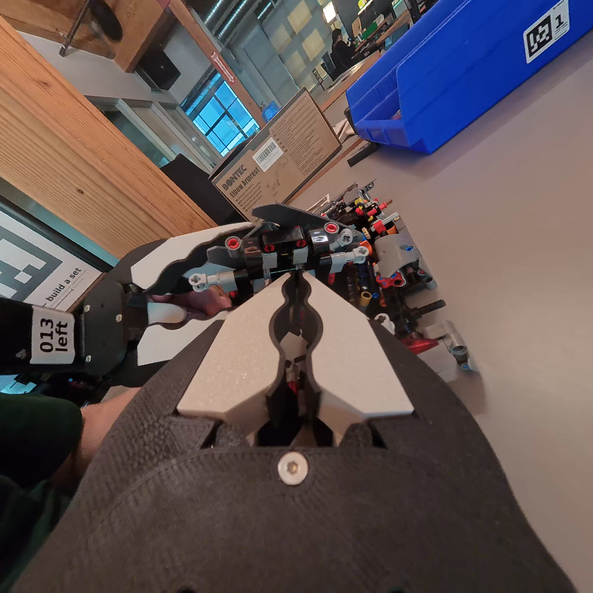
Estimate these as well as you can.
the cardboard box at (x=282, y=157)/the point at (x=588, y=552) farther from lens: the cardboard box at (x=282, y=157)
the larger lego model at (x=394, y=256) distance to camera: 0.161m
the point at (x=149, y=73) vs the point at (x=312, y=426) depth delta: 4.310m
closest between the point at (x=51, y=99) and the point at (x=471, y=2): the point at (x=471, y=2)
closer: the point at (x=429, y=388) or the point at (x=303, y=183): the point at (x=429, y=388)
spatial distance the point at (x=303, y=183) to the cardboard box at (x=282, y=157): 0.075m
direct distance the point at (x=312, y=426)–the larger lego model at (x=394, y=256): 0.128m
